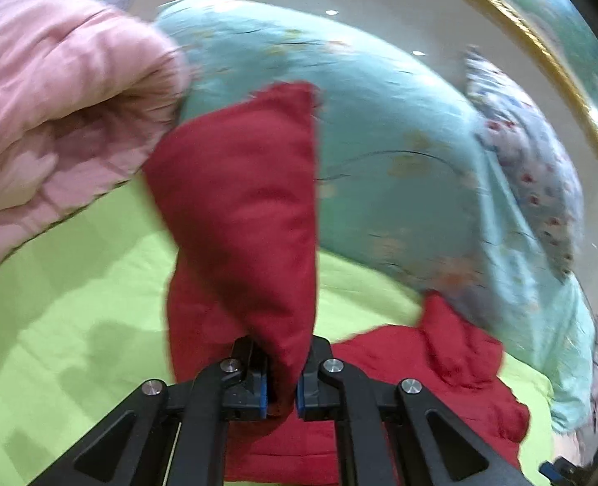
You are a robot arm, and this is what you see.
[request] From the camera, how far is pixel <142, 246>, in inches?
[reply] 11.3 inches
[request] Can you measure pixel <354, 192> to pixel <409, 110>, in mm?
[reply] 155 millimetres
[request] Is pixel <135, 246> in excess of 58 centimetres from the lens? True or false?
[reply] False
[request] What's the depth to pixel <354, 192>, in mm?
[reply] 381 millimetres
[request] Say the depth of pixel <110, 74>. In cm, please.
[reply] 18.4 centimetres
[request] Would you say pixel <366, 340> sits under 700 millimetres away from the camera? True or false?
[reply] True
